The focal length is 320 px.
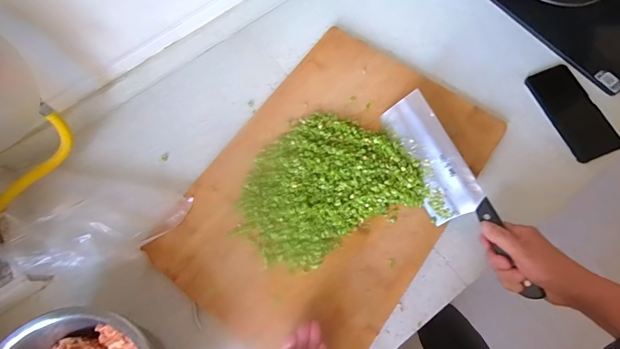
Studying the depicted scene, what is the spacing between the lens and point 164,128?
555 millimetres

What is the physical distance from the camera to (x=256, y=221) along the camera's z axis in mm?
483

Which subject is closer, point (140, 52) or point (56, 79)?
point (56, 79)

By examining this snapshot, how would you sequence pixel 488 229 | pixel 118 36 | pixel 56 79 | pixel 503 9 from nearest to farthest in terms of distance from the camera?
pixel 488 229 → pixel 56 79 → pixel 118 36 → pixel 503 9

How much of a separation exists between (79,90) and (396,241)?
0.51 m

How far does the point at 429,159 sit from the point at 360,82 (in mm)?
177

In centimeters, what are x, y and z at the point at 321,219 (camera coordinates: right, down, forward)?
(1.8, 6.4, 46.3)

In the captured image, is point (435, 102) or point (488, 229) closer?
point (488, 229)

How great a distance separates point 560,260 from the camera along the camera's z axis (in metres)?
0.36

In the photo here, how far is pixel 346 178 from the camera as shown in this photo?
0.47m

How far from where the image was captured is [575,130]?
1.628 feet

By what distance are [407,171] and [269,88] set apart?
282 mm

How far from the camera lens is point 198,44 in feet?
1.89

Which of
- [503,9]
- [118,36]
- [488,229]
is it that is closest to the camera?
[488,229]

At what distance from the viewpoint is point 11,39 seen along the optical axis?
410 millimetres

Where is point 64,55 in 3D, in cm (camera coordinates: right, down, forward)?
(-33.8, -16.5, 45.5)

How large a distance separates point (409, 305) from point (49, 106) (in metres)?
0.56

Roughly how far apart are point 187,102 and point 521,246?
0.55m

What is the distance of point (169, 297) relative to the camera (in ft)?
1.58

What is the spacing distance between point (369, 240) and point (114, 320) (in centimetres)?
32.5

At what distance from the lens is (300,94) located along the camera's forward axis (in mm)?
540

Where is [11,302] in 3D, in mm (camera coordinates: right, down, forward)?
(-418, 180, 473)
